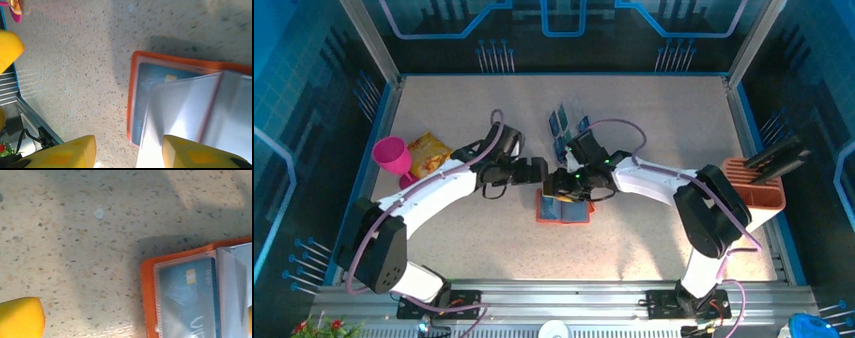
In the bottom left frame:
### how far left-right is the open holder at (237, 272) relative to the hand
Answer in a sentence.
Taken left-right from the claw, the open holder at (237, 272) is located 2.5 inches right.

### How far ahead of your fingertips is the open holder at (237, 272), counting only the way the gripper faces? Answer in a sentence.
Measured along the approach axis, the fingertips are short of the open holder at (237, 272) by 4.1 inches.

